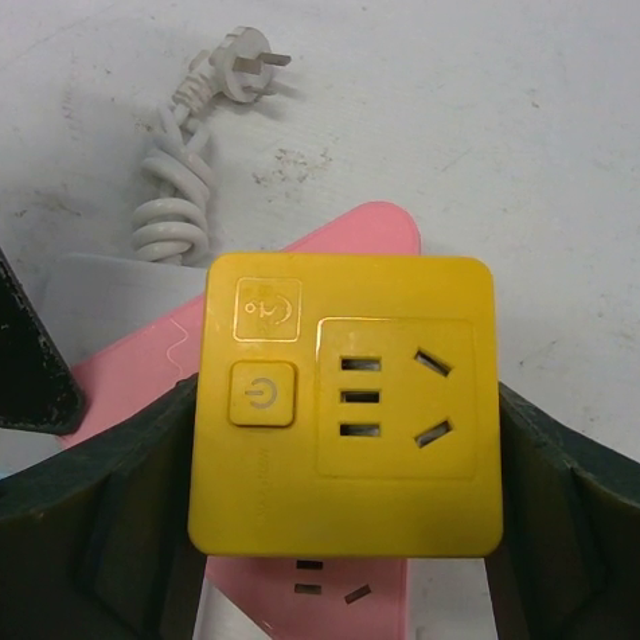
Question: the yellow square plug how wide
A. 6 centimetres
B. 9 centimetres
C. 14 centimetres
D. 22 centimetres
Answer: A

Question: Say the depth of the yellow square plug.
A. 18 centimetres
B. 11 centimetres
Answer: B

